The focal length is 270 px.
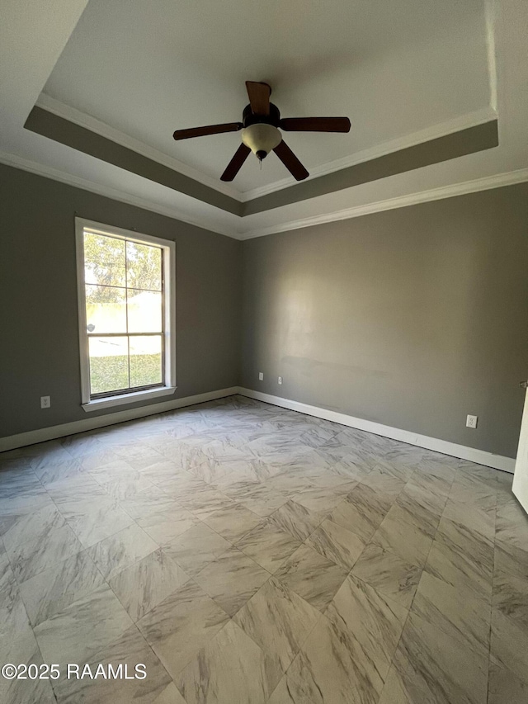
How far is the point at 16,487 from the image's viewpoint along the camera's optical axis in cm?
204

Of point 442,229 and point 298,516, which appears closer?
point 298,516

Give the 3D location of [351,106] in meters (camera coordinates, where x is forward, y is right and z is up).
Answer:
(2.09, 0.67, 1.88)

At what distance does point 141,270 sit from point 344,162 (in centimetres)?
261

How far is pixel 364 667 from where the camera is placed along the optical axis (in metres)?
1.04

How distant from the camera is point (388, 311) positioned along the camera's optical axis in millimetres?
3088

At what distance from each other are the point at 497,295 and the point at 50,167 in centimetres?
432

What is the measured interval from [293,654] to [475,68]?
330cm

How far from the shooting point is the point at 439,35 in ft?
5.07

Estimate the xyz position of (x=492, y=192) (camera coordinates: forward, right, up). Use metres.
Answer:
(2.46, 2.06, 1.44)

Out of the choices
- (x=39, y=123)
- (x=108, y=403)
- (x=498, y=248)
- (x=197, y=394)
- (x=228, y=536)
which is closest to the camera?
(x=228, y=536)

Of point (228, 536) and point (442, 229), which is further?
point (442, 229)

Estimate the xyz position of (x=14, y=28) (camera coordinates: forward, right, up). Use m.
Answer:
(1.33, -1.23, 1.59)

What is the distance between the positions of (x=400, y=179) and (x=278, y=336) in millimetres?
2360

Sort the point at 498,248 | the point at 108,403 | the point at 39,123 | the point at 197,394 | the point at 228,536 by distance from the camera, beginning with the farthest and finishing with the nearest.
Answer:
the point at 197,394
the point at 108,403
the point at 498,248
the point at 39,123
the point at 228,536

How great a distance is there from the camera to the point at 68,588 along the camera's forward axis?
1.32m

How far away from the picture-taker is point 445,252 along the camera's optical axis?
2.70m

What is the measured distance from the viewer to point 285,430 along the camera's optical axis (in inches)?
128

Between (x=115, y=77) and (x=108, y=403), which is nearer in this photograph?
(x=115, y=77)

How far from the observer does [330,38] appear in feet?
5.22

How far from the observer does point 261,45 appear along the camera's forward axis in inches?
64.9

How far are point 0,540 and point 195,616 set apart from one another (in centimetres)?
128

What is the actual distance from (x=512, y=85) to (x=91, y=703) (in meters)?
3.39
